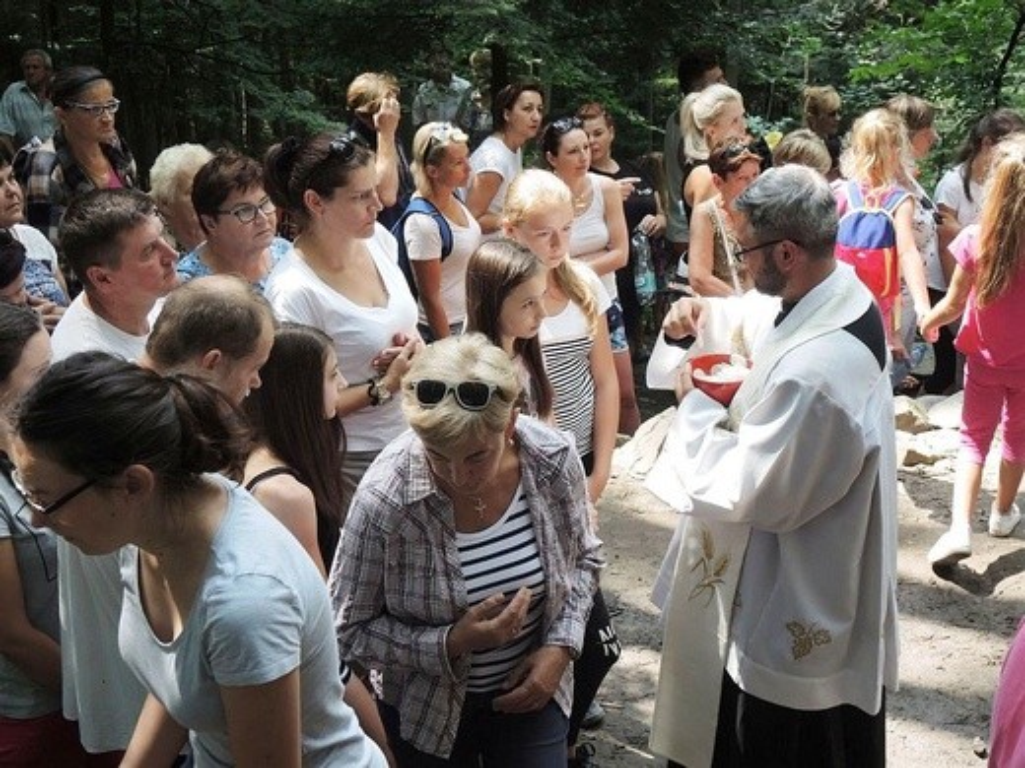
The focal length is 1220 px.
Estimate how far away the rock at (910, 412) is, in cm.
734.4
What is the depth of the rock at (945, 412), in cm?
756.1
